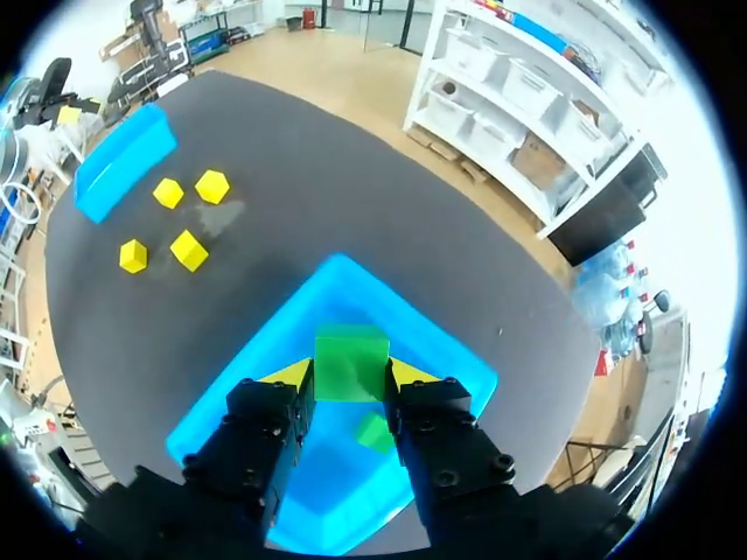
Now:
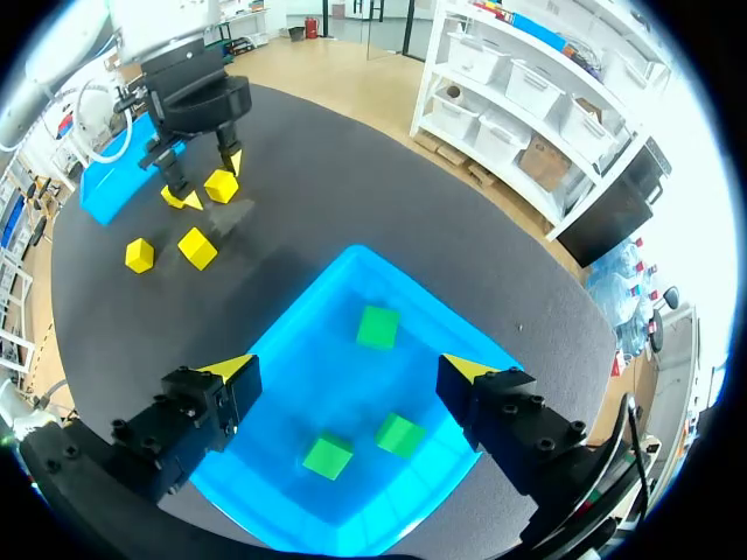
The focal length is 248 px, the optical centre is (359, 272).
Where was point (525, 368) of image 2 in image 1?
[500, 372]
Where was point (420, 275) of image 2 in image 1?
[402, 281]
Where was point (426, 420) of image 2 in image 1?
hidden
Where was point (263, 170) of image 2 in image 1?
[252, 172]
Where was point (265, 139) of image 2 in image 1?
[255, 139]
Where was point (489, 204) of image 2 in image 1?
[475, 209]
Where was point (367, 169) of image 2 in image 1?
[354, 173]
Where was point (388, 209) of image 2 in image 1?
[373, 214]
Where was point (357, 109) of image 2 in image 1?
[351, 102]
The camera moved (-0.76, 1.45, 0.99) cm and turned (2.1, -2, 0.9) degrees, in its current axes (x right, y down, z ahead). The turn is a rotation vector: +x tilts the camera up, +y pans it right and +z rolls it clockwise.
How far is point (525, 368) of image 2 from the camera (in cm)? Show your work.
Match in image 1: (500, 372)
Lens distortion: too large to triangulate
Depth ≈ 21.0 cm
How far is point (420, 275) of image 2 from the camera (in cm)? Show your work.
Match in image 1: (402, 281)
Lens distortion: small
Without the rotation = (402, 281) rotated by (-2.1, 2, -0.9) degrees = (411, 289)
Parallax in y = 289 − 275 = 14 px
Pixels from centre = 289 − 272 = 17 px
Depth = (focal length × move down − pixels from centre × move ahead) / parallax = (248 × 1.45 − 17 × 0.99) / 14 = (359.6 − 16.83) / 14 = 342.77 / 14 = 24.5 cm
